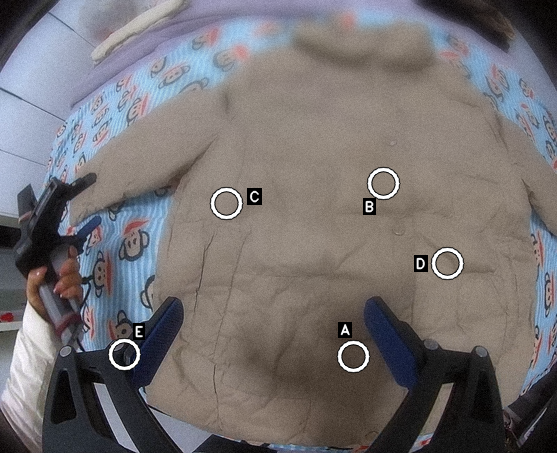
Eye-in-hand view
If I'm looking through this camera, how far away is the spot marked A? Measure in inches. The z-distance from the camera to the spot marked A is 6.6 inches.
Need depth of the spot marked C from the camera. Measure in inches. From where the picture was taken, the spot marked C is about 9.7 inches away.
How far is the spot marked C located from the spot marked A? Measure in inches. A straight line from the spot marked C to the spot marked A would be 8.4 inches long.
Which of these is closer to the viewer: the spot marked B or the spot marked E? Of the two, the spot marked B and the spot marked E, the one nearest the camera is the spot marked E.
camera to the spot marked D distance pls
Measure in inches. The camera is separated from the spot marked D by 6.4 inches.
